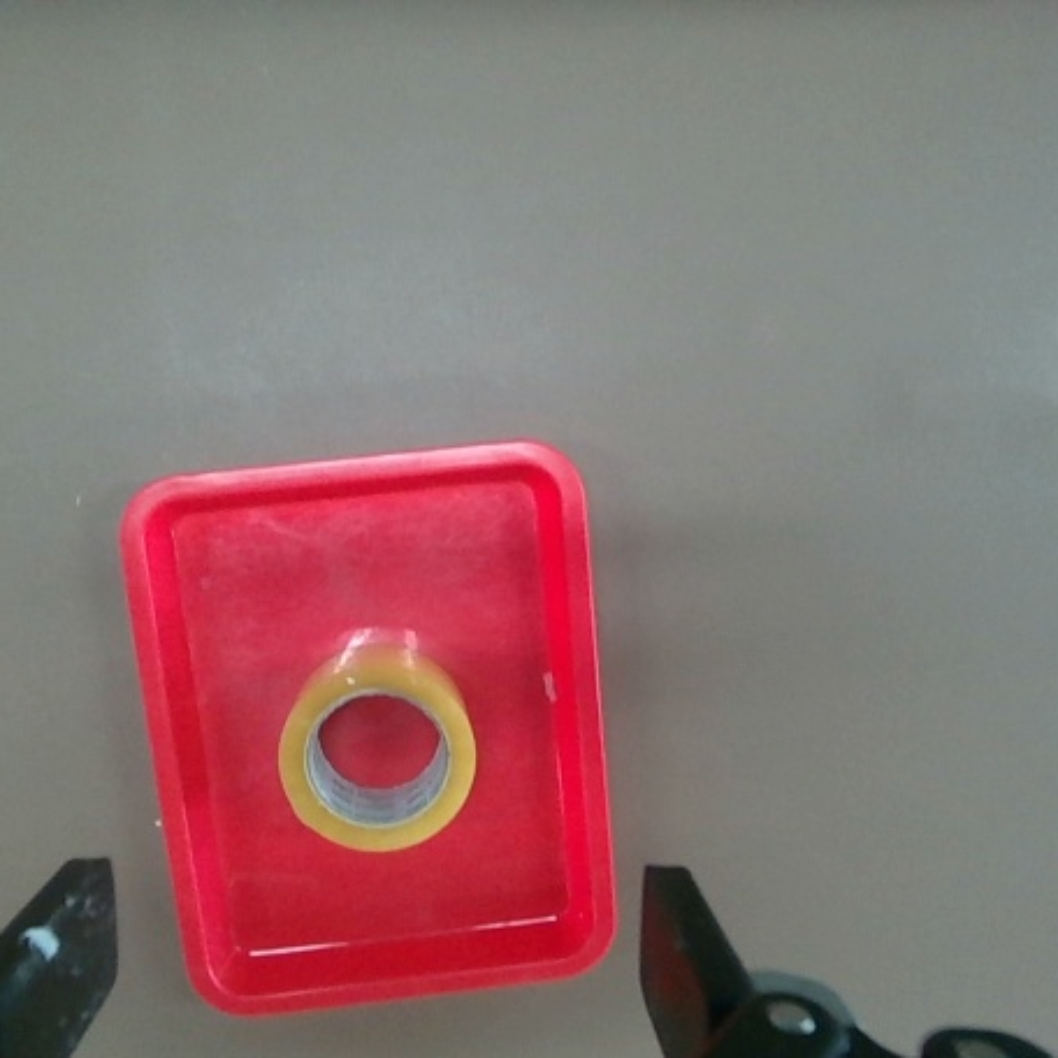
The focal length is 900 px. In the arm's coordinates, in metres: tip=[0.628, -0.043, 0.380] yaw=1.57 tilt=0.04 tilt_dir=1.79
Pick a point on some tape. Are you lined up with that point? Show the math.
Tape: at (365, 817)
Where the gripper would land: (397, 591)
Gap right in the picture ≈ -0.022 m
Gap up in the picture ≈ -0.128 m
Picture right, in the arm's axes = (cos(yaw), sin(yaw)) = (cos(1.57), sin(1.57)) = (0.001, 1.000)
Picture up, in the arm's axes = (-sin(yaw), cos(yaw)) = (-1.000, 0.001)
Move = gap right × picture right + gap up × picture up = -0.022 × (0.001, 1.000) + (-0.128) × (-1.000, 0.001) = (0.128, -0.022) m
Goal = tip + move = (0.628, -0.043) + (0.128, -0.022) = (0.756, -0.065) m
Length of the move = √(0.128² + (-0.022)²) = 0.130 m
Lined up (within 0.02 m)? 0.130 ≥ 0.02, so no
